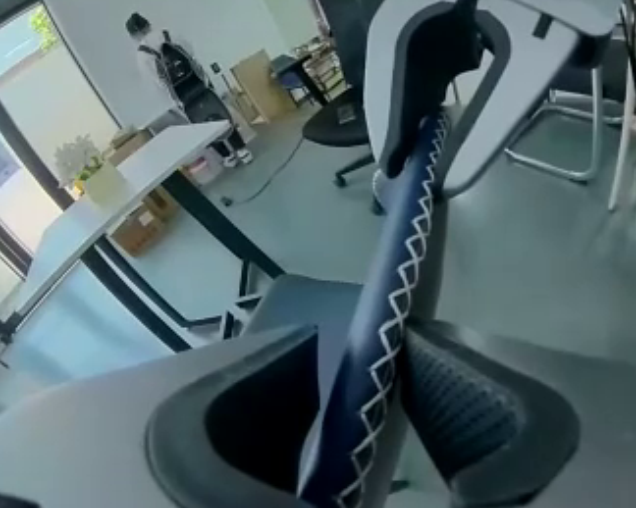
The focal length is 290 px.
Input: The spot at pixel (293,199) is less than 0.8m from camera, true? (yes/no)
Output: no
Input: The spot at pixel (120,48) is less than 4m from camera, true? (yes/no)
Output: yes
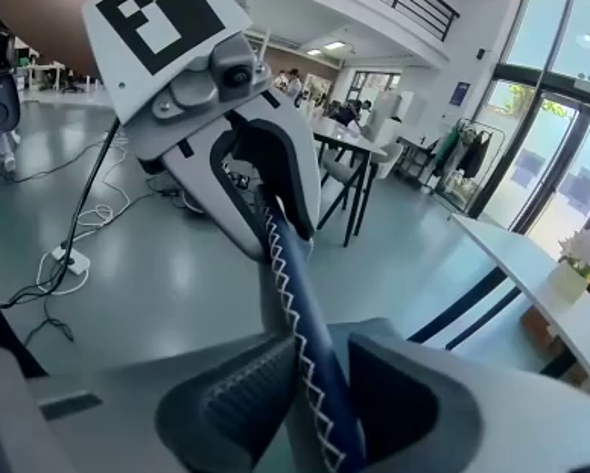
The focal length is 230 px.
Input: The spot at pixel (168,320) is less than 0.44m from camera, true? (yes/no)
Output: no
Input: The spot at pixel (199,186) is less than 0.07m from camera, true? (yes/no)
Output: no
